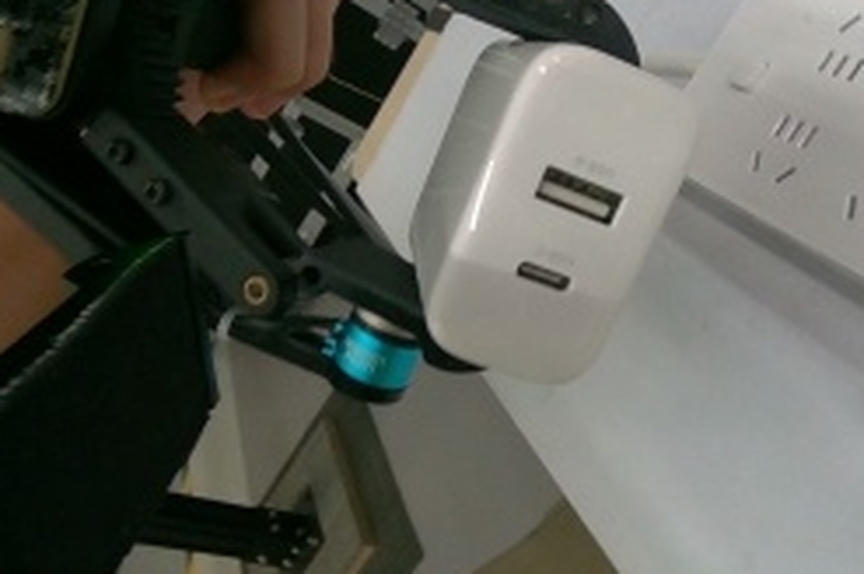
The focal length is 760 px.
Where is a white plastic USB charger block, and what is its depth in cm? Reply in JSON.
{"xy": [561, 155], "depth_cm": 10.5}
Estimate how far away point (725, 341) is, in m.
0.276
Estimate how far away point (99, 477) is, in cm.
7.2
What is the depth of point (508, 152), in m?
0.105
